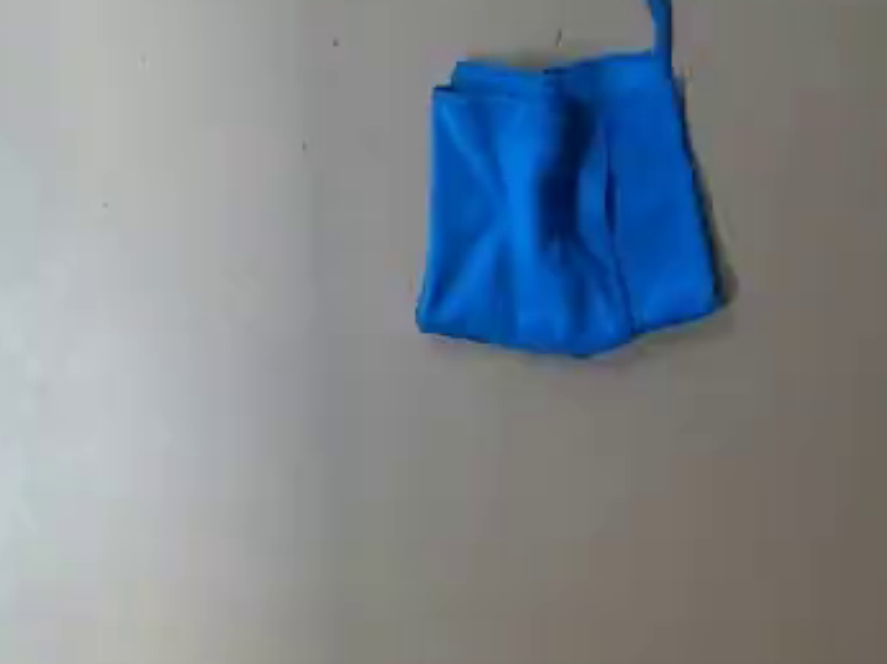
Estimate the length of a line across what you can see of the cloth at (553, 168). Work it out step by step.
True size ≈ 13.8 cm
Opposite edges: (433, 188), (688, 146)
Size in the image = √((688 - 433)² + (188 - 146)²) = 258 px
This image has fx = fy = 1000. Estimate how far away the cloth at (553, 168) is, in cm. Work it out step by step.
Depth = focal length × true size / size in the image = 1000 × 13.8 / 258 = 53.5 cm
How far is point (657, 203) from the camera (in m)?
0.534
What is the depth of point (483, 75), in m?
0.510
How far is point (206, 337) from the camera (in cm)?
56.0
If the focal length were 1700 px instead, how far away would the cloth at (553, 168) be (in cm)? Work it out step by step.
Depth = focal length × true size / size in the image = 1700 × 13.8 / 258 = 90.9 cm
